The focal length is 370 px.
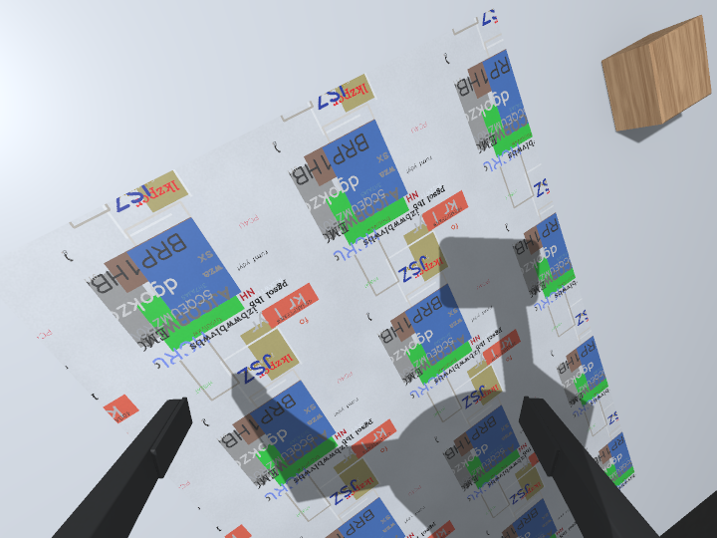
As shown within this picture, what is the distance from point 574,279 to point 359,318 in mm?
121

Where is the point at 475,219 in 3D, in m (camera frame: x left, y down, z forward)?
(-0.054, -0.023, 0.170)

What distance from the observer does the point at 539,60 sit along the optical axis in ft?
0.538

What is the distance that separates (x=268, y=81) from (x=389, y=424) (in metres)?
0.156

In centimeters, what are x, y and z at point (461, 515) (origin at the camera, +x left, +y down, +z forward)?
(-5.7, 13.6, 20.4)

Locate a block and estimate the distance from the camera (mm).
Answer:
[658,76], 158 mm

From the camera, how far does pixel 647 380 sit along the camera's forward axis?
233 millimetres

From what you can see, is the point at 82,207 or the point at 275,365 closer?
the point at 82,207

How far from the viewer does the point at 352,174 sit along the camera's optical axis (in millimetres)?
147

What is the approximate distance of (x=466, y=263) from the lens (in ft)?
0.567

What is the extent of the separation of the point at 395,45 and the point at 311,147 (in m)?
0.052

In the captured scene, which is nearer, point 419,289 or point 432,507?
point 419,289

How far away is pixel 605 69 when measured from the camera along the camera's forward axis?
17.4 centimetres

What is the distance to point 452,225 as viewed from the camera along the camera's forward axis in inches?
6.55

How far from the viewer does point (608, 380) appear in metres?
0.222

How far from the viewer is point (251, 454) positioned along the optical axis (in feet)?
0.515

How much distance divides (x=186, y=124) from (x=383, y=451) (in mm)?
164

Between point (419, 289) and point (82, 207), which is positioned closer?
point (82, 207)
